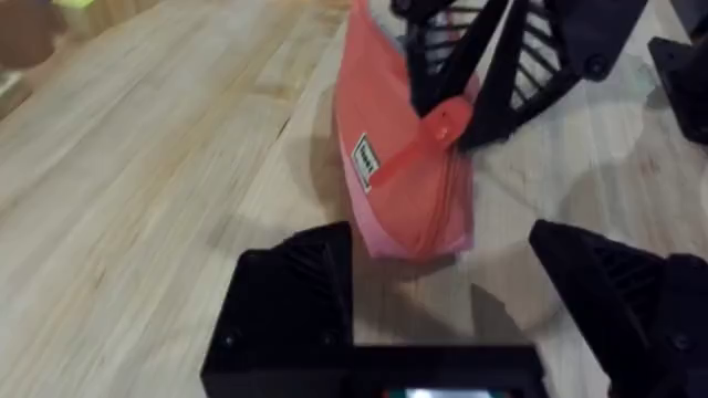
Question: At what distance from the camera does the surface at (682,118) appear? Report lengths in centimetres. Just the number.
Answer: 42.5

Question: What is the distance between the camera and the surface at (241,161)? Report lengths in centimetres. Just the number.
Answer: 31.6

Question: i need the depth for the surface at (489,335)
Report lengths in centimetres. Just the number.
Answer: 25.4

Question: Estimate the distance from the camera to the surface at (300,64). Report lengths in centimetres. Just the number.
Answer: 40.3

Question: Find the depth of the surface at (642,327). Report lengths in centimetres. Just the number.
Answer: 13.8

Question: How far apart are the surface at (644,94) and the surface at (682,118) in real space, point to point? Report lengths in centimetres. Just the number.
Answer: 4.9

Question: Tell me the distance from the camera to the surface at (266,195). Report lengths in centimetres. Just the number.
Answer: 29.9

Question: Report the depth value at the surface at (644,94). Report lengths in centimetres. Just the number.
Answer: 45.6

